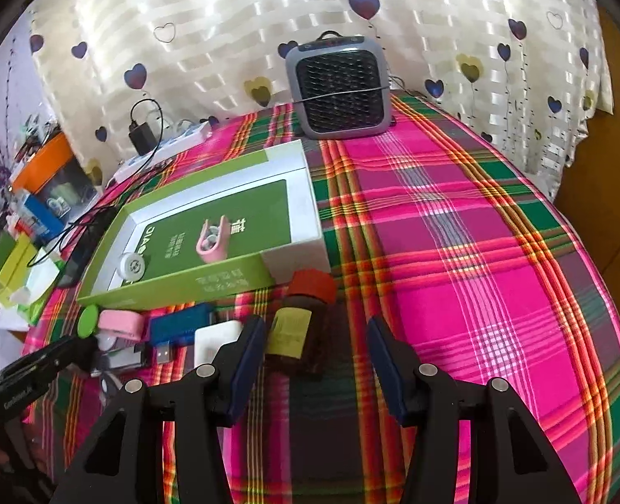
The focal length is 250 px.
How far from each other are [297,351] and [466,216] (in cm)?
16.4

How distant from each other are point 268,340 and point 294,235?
98 mm

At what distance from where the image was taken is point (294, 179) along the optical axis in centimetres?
25.2

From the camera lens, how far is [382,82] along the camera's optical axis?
0.235 meters

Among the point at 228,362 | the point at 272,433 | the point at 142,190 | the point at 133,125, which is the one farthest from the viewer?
the point at 133,125

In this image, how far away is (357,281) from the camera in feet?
0.521

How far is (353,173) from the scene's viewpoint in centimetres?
23.7

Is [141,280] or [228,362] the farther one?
[141,280]

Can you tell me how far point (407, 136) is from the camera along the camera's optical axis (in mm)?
282

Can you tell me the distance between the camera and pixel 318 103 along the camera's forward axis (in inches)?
10.23

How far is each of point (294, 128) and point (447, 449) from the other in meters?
0.407

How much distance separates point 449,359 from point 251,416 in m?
0.113

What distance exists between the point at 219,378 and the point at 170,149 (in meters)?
0.502

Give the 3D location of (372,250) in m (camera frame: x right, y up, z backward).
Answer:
(0.043, 0.001, -0.173)

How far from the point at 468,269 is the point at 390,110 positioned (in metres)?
0.218

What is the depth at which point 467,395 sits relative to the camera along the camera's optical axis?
0.062m

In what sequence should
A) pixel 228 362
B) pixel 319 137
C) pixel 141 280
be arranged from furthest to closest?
pixel 319 137
pixel 141 280
pixel 228 362

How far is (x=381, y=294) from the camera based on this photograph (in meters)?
0.150

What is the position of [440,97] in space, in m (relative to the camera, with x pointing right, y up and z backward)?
(0.282, 0.339, -0.425)

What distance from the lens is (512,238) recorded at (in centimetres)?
15.1

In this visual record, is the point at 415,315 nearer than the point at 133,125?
Yes

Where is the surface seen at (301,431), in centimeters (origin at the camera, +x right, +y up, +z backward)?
(-0.5, -9.2, -10.7)
